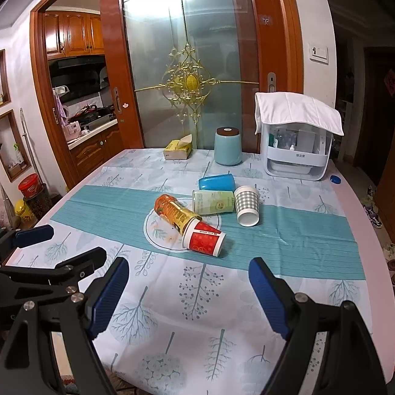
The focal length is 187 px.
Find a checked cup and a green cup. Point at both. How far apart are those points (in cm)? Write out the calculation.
Checked cup: at (246, 205), depth ≈ 43.2 cm
Green cup: at (212, 201), depth ≈ 46.6 cm
Difference across the image ≈ 7.9 cm
Depth difference = 46.6 − 43.2 = 3.4 cm
Total distance = √(difference across the image² + depth difference²) = √(7.9² + 3.4²) = 8.6 cm
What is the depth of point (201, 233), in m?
0.375
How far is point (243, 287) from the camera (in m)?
0.331
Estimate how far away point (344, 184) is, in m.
0.553
